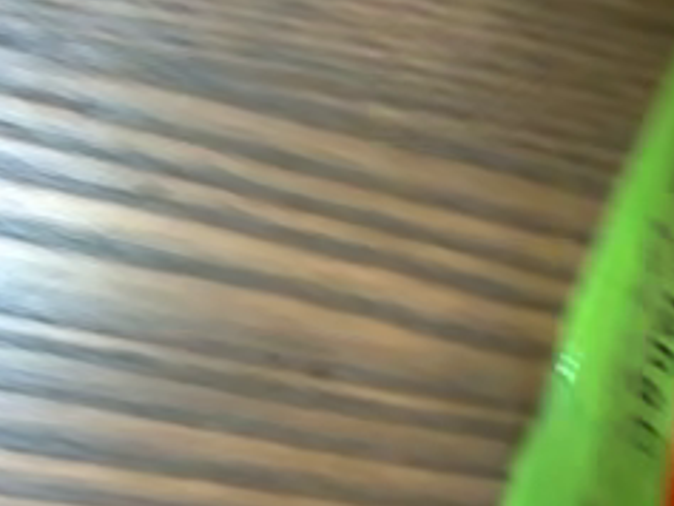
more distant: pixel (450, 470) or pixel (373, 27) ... pixel (450, 470)
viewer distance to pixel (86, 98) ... 11 centimeters
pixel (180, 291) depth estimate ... 12 centimeters
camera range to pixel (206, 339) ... 12 centimeters
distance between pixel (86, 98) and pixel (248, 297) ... 3 centimeters
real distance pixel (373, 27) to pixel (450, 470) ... 6 centimeters
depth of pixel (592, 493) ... 12 centimeters
